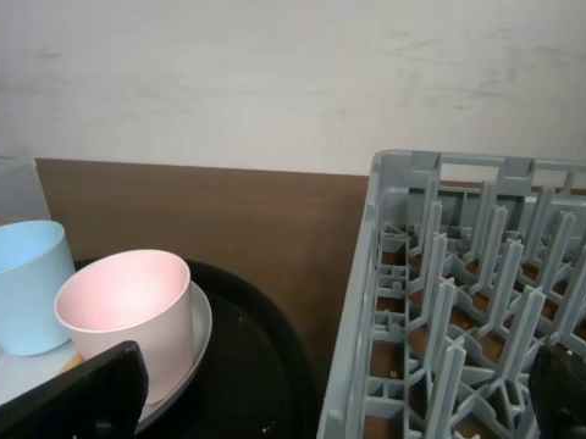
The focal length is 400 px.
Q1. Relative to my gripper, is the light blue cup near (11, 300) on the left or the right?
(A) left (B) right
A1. A

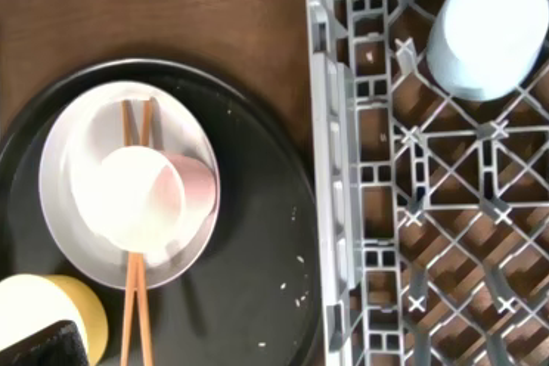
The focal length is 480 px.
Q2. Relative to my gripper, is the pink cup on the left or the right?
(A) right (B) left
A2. B

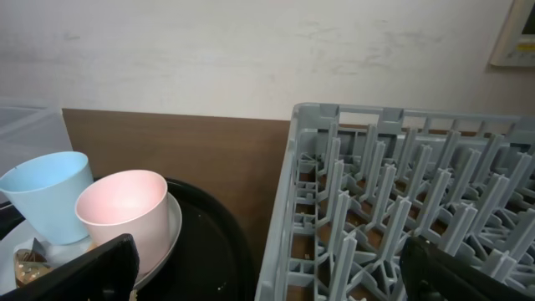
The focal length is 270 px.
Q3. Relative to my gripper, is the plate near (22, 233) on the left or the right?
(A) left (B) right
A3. A

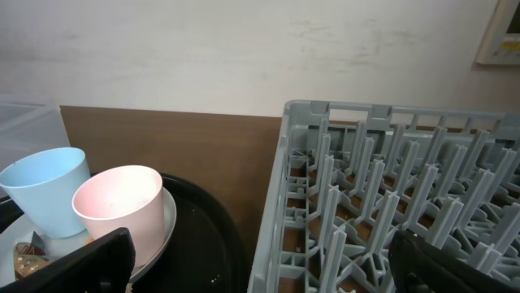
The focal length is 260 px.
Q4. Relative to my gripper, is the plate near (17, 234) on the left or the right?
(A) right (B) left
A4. B

